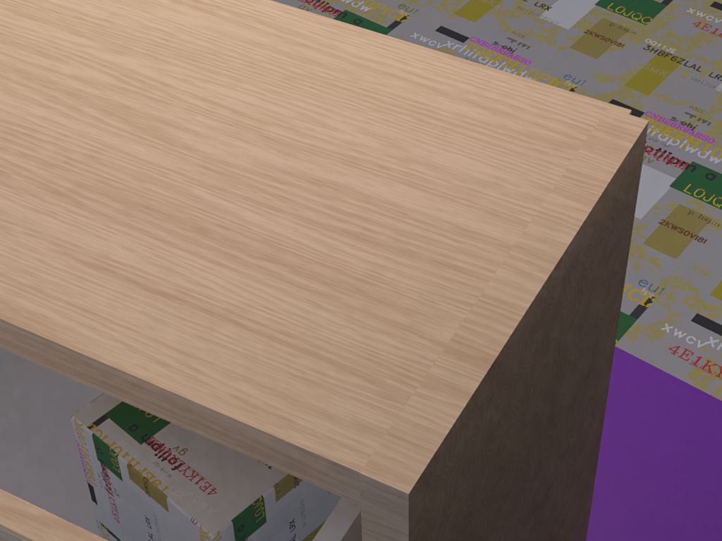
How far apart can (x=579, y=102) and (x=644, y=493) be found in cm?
35.8

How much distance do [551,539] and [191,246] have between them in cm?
24.0

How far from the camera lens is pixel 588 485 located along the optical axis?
687 millimetres

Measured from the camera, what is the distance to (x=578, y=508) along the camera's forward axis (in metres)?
0.68

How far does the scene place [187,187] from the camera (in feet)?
1.72

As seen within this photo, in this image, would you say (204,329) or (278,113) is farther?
(278,113)

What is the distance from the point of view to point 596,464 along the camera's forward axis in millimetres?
687

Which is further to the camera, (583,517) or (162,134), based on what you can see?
(583,517)

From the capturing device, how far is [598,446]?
2.217ft

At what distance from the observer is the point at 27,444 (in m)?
0.65

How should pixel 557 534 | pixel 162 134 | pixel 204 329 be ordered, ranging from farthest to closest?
pixel 557 534 > pixel 162 134 > pixel 204 329

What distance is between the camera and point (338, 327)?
473 mm

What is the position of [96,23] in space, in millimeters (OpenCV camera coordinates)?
(-107, -101, 596)

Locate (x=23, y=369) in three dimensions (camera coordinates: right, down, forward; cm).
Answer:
(-15.6, 4.6, 67.6)

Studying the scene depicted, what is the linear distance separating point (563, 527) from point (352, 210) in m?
0.23

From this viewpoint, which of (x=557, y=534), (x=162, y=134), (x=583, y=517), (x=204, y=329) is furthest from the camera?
(x=583, y=517)

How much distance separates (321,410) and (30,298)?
10.9 centimetres

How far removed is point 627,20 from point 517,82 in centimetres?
170.9

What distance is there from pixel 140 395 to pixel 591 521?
42.9 cm

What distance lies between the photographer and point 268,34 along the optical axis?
0.59 metres

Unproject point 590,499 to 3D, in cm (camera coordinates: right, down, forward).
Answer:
(11.0, 11.0, 70.5)

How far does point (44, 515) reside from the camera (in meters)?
0.45

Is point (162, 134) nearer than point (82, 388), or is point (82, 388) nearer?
point (162, 134)
